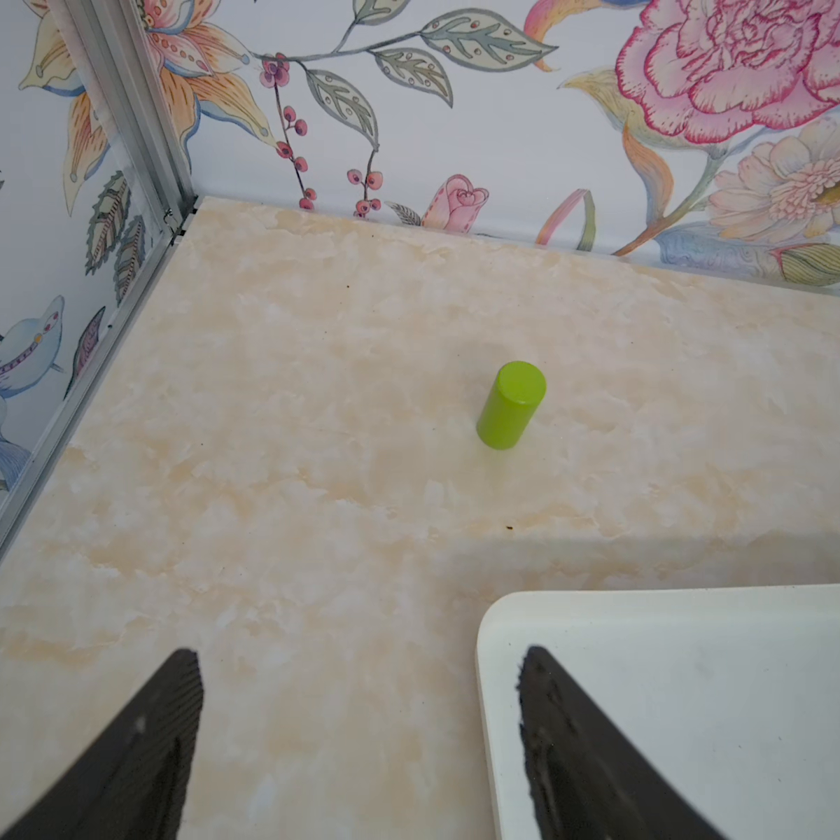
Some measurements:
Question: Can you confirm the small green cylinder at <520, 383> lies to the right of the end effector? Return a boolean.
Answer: True

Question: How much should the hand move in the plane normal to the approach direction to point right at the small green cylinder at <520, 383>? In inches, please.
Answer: Right: 3.7 inches, then down: 1.0 inches

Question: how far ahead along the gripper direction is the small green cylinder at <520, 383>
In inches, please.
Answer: 7.6 inches

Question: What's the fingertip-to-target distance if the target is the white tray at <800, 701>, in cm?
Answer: 29.5 centimetres

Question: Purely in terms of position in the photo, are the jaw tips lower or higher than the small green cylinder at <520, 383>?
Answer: Lower

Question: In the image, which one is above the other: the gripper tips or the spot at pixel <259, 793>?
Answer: The gripper tips

